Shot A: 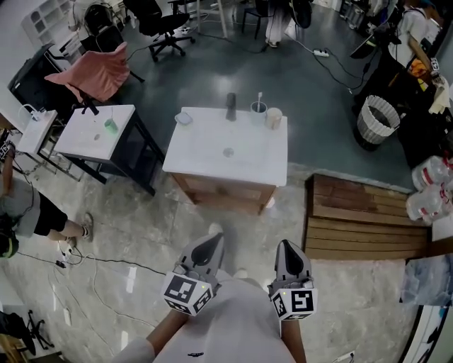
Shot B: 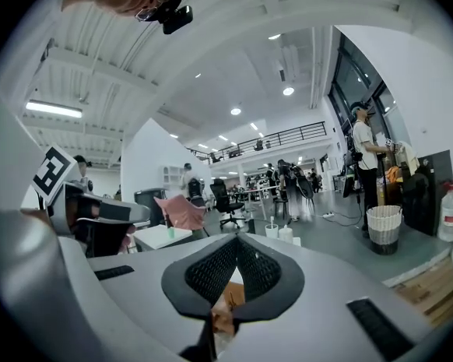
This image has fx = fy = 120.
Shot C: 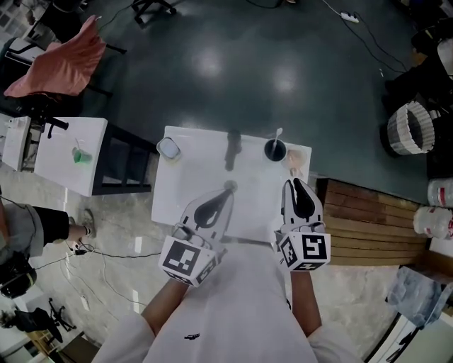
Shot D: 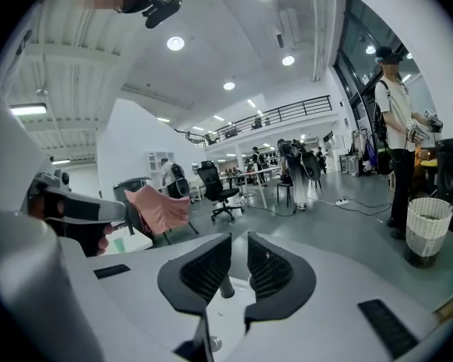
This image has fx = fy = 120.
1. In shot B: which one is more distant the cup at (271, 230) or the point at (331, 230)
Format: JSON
{"estimate": "point at (331, 230)"}
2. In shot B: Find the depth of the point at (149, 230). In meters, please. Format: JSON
{"estimate_m": 1.30}
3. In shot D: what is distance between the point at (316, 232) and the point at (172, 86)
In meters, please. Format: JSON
{"estimate_m": 7.18}
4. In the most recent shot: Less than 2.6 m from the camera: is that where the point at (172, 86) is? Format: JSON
{"estimate": false}
